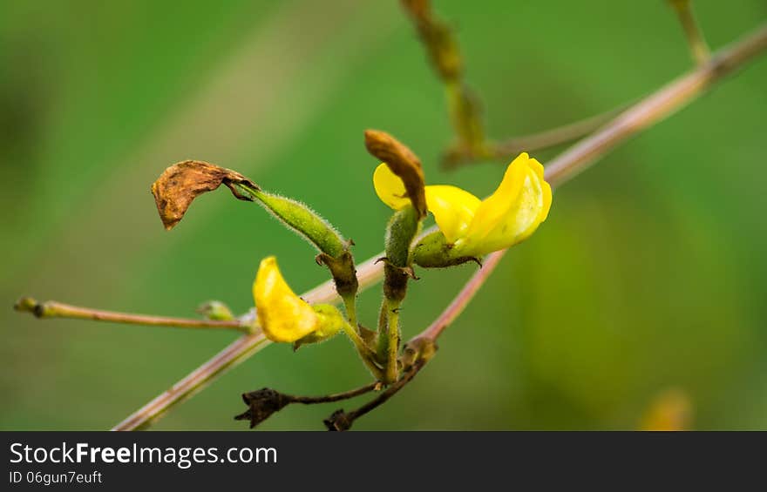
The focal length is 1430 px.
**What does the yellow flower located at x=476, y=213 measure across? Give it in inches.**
0.3

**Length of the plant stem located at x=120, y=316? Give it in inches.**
0.8

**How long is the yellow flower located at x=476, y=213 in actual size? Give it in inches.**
0.5

